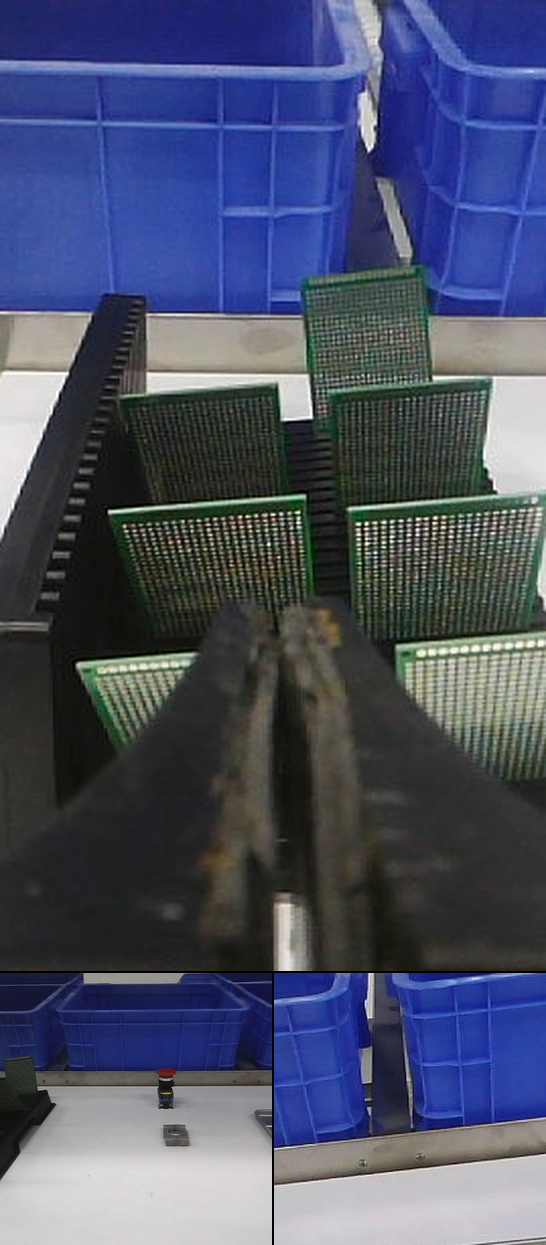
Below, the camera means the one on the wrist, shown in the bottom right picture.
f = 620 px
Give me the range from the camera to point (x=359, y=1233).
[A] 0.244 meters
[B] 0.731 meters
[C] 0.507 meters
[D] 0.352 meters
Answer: C
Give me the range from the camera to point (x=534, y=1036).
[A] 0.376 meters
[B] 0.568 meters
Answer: B
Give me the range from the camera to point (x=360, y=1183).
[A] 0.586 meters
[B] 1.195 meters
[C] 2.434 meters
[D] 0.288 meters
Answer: A
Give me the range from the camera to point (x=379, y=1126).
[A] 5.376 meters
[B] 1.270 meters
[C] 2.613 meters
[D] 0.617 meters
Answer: D
